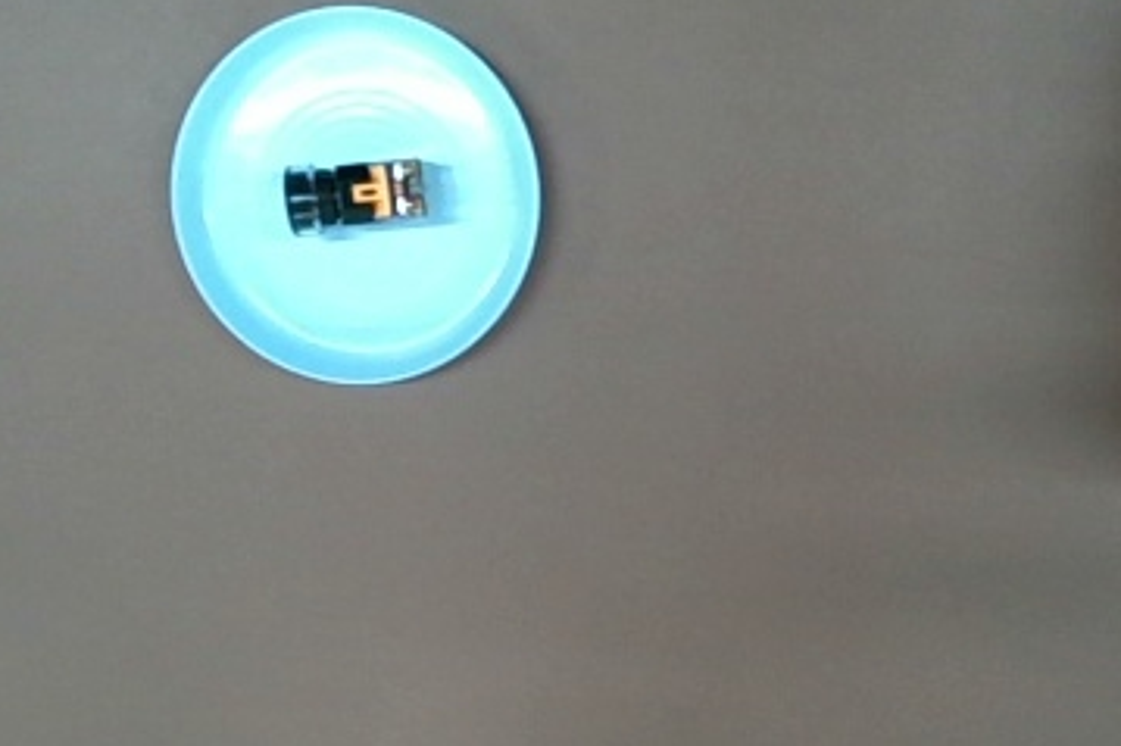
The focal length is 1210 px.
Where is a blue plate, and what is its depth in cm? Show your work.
Location: (379, 301)
Edges: (355, 7), (355, 382)
Apparent span = 382 − 7 = 375 px
Physical span ≈ 18.4 cm
Distance = focal length × physical span / apparent span = 1210 × 18.4 / 375 = 59.4 cm
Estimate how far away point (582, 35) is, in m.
0.594
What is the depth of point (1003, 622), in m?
0.635
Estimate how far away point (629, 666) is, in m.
0.652
